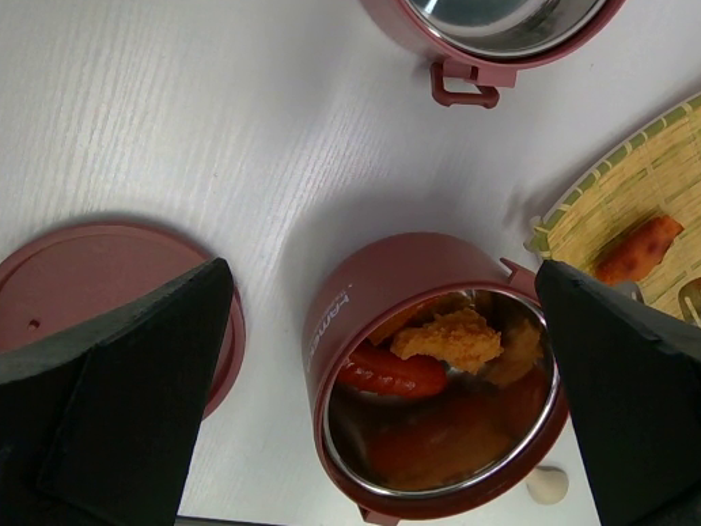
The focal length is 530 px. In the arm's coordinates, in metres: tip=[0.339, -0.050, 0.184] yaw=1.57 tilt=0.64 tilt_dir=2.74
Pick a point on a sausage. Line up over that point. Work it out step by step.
Sausage: pixel (372, 370)
Where the gripper would land: (308, 156)
Gap right in the image ≈ 0.033 m
Gap up in the image ≈ -0.131 m
Image right, in the arm's axes = (cos(yaw), sin(yaw)) = (cos(1.57), sin(1.57)) = (0.001, 1.000)
Image up, in the arm's axes = (-sin(yaw), cos(yaw)) = (-1.000, 0.001)
Move = gap right × image right + gap up × image up = 0.033 × (0.001, 1.000) + (-0.131) × (-1.000, 0.001) = (0.131, 0.033) m
Target = tip + move = (0.339, -0.050) + (0.131, 0.033) = (0.470, -0.017) m
Distance to move = √(0.131² + 0.033²) = 0.135 m
Lined up already (within 0.02 m)? 0.135 ≥ 0.02, so no
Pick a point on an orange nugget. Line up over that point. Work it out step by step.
Orange nugget: pixel (644, 248)
Where the gripper would land: (308, 156)
Gap right in the image ≈ 0.227 m
Gap up in the image ≈ -0.068 m
Image right, in the arm's axes = (cos(yaw), sin(yaw)) = (cos(1.57), sin(1.57)) = (0.001, 1.000)
Image up, in the arm's axes = (-sin(yaw), cos(yaw)) = (-1.000, 0.001)
Move = gap right × image right + gap up × image up = 0.227 × (0.001, 1.000) + (-0.068) × (-1.000, 0.001) = (0.068, 0.227) m
Target = tip + move = (0.339, -0.050) + (0.068, 0.227) = (0.407, 0.177) m
Distance to move = √(0.068² + 0.227²) = 0.237 m
Lined up already (within 0.02 m)? 0.237 ≥ 0.02, so no
